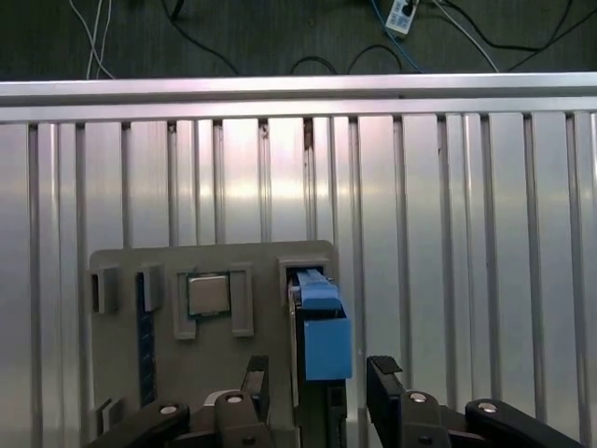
Now find how far the spot at (115,98) is from the spot at (276,164). Answer in centimetres. Return JSON. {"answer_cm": 15.5}
Estimate the camera's range to the spot at (291,190). Answer in centimetres. Return JSON. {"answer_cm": 32.6}
Can you tell how far the spot at (115,98) is from the camera, in centimetres? Return JSON. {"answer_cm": 32.6}
